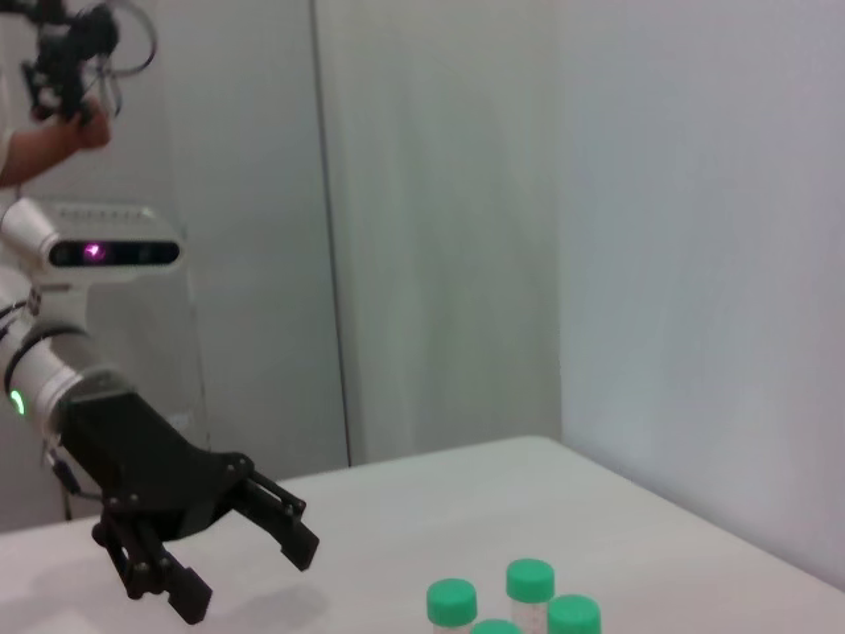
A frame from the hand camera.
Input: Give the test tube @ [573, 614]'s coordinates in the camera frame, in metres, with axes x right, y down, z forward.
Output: (0.057, 0.118, 0.321)
